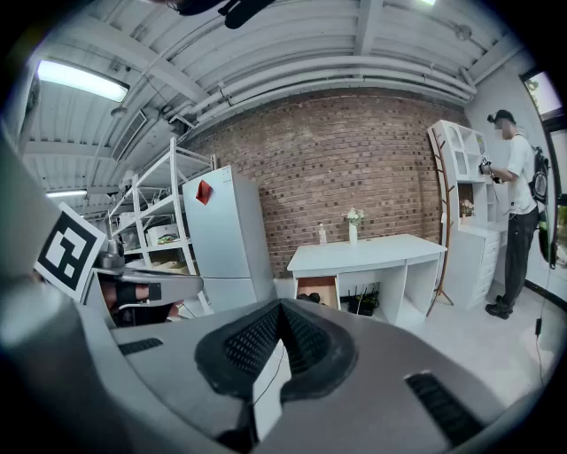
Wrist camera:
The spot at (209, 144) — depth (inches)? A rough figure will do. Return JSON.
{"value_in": 59}
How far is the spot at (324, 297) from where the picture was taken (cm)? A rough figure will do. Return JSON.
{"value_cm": 87}
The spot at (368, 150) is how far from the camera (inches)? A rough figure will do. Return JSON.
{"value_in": 44}
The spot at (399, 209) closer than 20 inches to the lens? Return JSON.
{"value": false}
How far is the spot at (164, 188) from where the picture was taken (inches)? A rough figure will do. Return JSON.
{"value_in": 61}
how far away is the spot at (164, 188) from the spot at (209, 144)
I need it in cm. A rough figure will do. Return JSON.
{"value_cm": 92}
